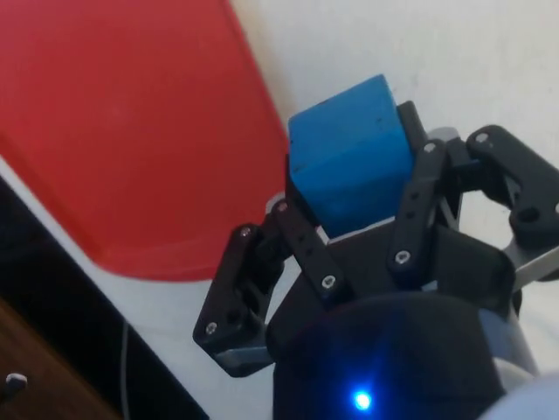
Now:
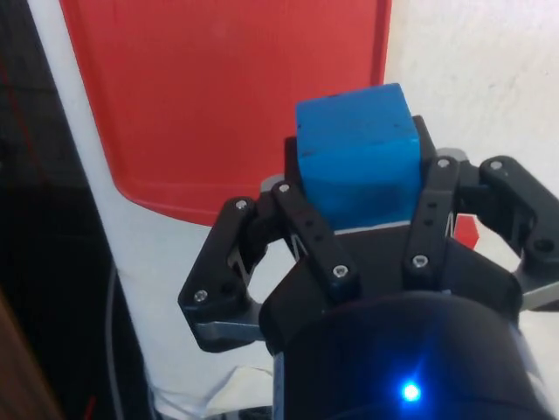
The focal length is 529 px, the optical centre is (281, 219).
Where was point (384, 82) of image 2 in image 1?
[288, 117]
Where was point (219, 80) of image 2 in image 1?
[139, 155]
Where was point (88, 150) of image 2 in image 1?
[66, 239]
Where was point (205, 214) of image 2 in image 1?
[177, 276]
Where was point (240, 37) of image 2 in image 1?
[138, 114]
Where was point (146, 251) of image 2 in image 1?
[154, 314]
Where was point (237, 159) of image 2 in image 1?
[189, 219]
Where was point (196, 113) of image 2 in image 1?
[134, 188]
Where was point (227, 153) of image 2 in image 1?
[178, 216]
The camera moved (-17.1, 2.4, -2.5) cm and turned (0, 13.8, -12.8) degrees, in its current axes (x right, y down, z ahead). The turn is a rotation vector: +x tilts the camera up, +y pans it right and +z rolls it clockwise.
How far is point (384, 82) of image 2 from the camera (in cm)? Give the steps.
In image 1: (288, 117)
Lens distortion: small
With the camera's turn undone = (288, 117) rotated by (0, -13.8, 12.8) degrees = (183, 105)
Disparity in x = 183 - 384 = -201 px
Pixels from centre = 183 - 281 = -98 px
Depth = (focal length · move right - pixels from centre · move ahead) / disparity = (529 · (-17.1) - (-98) · (-2.5)) / (-201) = (-9045.9 - 245) / (-201) = -9290.9 / (-201) = 46.2 cm
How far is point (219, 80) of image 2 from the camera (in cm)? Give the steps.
In image 1: (139, 155)
Lens distortion: small
With the camera's turn undone = (139, 155) rotated by (0, -13.8, 12.8) degrees = (12, 101)
Disparity in x = 12 - 219 = -207 px
Pixels from centre = 12 - 281 = -269 px
Depth = (focal length · move right - pixels from centre · move ahead) / disparity = (529 · (-17.1) - (-269) · (-2.5)) / (-207) = (-9045.9 - 672.5) / (-207) = -9718.4 / (-207) = 46.9 cm
